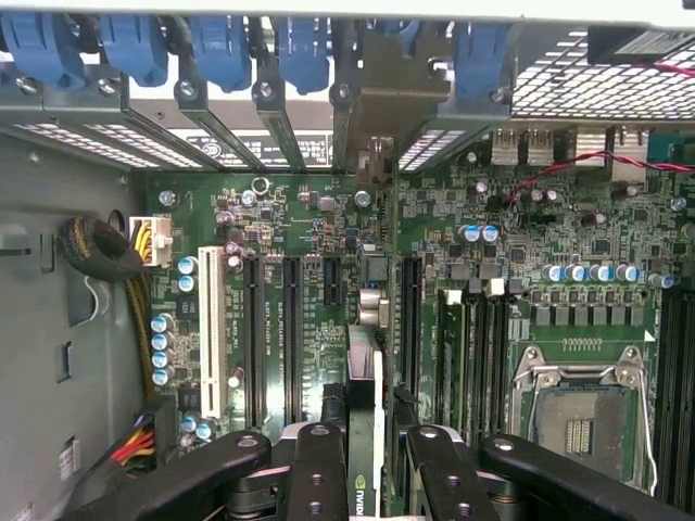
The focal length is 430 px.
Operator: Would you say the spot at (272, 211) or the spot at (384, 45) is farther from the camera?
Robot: spot at (272, 211)
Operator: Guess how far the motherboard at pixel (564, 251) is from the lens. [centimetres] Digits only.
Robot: 22.7
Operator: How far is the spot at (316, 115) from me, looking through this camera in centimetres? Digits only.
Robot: 12.1
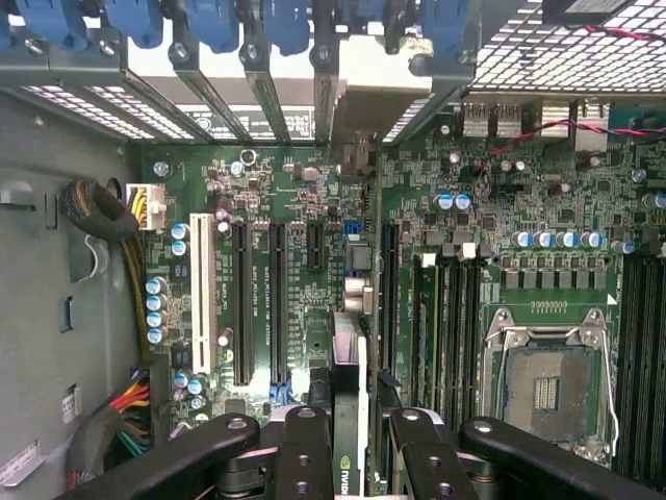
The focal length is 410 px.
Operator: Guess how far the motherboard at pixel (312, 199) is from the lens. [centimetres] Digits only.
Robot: 22.9
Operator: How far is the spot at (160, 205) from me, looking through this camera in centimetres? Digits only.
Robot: 21.1
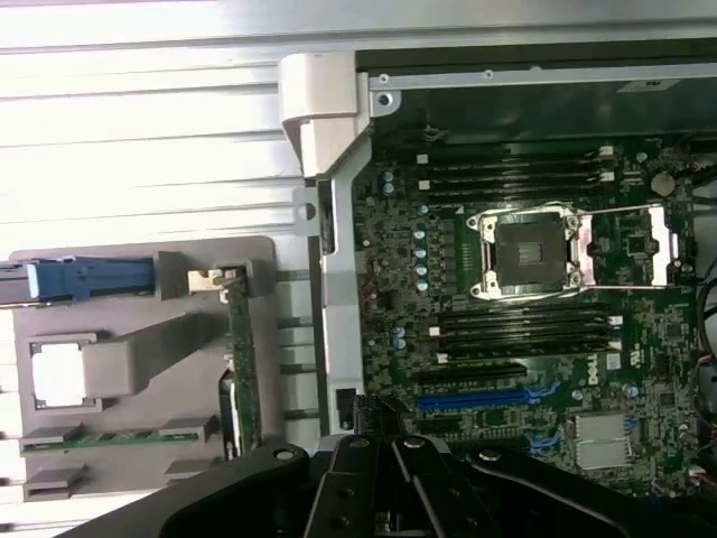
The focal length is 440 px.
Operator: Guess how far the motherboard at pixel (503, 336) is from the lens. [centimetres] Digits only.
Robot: 36.1
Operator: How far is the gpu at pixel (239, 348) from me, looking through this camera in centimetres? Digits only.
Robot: 30.1
